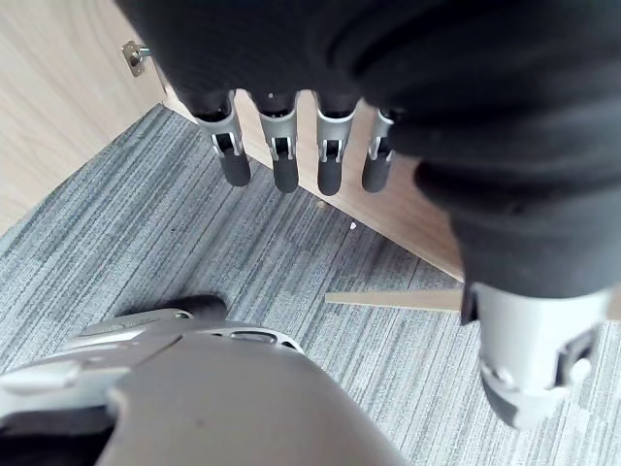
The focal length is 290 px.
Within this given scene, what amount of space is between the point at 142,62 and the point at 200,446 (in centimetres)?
52.9

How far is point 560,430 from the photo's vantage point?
0.662 meters

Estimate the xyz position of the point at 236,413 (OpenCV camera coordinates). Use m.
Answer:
(-0.026, 0.054, 0.093)

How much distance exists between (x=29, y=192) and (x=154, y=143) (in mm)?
207

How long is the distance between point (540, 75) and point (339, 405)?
111 millimetres

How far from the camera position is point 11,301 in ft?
1.545

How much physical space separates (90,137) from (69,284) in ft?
0.809

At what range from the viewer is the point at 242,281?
55.8cm

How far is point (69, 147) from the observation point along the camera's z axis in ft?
1.409

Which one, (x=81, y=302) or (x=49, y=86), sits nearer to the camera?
(x=49, y=86)

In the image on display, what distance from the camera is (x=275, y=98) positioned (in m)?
0.120

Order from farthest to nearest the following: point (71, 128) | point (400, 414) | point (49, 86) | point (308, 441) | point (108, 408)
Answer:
point (400, 414) → point (71, 128) → point (49, 86) → point (108, 408) → point (308, 441)

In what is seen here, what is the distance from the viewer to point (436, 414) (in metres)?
0.607

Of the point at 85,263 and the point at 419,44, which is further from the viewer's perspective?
the point at 85,263

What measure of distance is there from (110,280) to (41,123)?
0.257 metres

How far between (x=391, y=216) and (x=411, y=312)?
213 millimetres

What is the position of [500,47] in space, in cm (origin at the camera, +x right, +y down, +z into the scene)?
(2.4, -2.6, 3.9)

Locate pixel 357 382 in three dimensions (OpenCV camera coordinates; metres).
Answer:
(0.076, 0.281, 0.580)

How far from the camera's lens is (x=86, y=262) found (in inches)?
19.84

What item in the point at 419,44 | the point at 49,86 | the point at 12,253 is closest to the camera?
the point at 419,44

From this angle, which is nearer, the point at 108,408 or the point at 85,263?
the point at 108,408

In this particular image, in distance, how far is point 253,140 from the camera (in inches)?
21.97

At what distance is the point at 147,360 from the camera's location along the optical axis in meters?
0.128
